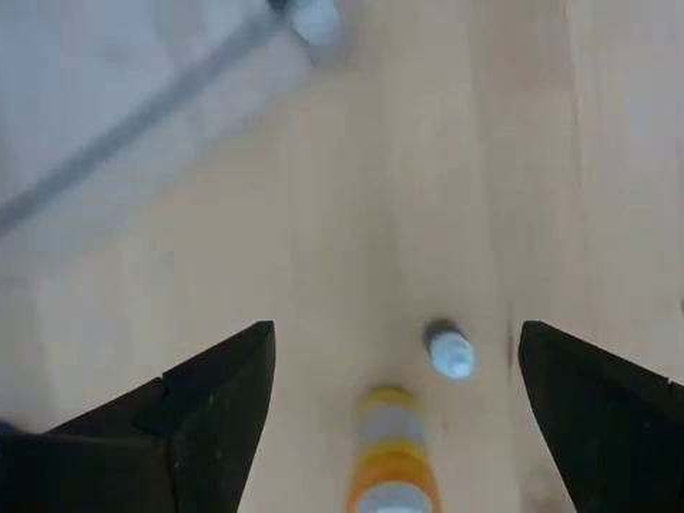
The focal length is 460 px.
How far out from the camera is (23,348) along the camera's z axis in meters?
0.246

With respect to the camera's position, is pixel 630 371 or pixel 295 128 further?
pixel 295 128

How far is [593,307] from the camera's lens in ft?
0.729

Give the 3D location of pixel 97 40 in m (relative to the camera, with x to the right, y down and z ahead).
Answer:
(-0.119, -0.105, 0.230)

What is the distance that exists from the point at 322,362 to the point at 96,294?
0.398ft

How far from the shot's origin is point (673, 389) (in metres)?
0.068

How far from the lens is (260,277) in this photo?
23.3 cm

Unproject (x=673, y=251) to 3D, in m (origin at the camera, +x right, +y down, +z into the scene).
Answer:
(0.162, -0.002, 0.218)

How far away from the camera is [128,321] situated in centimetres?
24.0

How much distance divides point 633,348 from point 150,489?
0.238m

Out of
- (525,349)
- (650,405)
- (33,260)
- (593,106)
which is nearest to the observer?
(650,405)

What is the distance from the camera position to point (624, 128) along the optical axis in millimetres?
215

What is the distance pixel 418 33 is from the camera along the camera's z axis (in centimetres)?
21.8

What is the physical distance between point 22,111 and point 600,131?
284 mm

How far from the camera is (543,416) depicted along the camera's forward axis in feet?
0.305

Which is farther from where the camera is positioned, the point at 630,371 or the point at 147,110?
the point at 147,110

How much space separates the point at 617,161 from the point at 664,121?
29 millimetres

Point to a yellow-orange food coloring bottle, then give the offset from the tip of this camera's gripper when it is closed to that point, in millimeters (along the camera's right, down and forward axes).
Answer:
[389,455], offset (3, 51, 55)
